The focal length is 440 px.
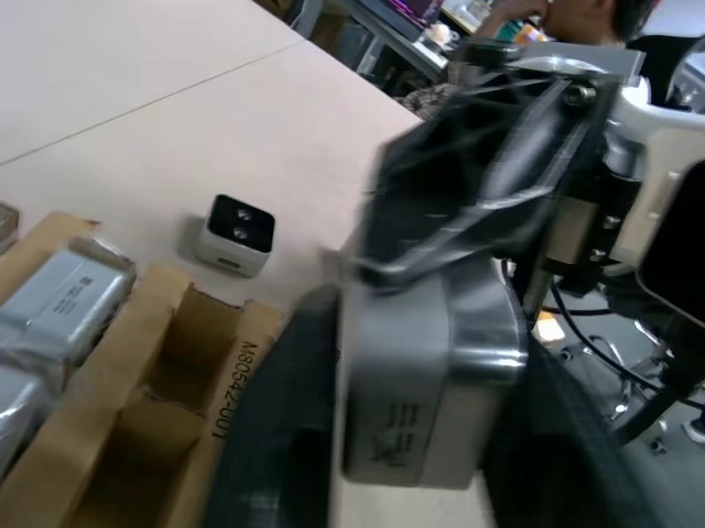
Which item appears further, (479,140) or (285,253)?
(285,253)

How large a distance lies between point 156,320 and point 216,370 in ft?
0.116

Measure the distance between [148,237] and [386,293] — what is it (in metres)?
0.217

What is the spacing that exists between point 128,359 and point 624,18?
3.839 ft

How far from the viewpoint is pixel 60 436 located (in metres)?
0.129

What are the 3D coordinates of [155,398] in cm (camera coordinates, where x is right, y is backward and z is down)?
(-6.7, -14.7, 4.5)

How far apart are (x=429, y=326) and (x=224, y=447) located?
35mm

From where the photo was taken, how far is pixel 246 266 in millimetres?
262

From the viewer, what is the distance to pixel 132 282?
17.3 cm

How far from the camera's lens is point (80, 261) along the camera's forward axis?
0.530ft

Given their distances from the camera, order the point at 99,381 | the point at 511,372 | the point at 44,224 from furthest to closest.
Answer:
the point at 44,224 → the point at 99,381 → the point at 511,372

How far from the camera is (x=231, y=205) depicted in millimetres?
269

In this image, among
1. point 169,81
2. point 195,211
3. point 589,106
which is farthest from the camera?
point 169,81

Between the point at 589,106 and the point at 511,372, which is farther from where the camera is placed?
the point at 589,106

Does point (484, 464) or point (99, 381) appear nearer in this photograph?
point (484, 464)

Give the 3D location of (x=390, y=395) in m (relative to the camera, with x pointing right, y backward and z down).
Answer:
(0.005, -0.063, 0.019)

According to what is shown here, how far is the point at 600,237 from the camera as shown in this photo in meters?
0.119

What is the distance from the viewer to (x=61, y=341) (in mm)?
138

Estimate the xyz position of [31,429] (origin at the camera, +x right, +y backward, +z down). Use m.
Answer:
(-0.096, -0.129, 0.049)

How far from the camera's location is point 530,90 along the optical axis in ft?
0.292

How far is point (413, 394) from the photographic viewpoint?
64mm

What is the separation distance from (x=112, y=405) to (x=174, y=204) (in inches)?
6.43
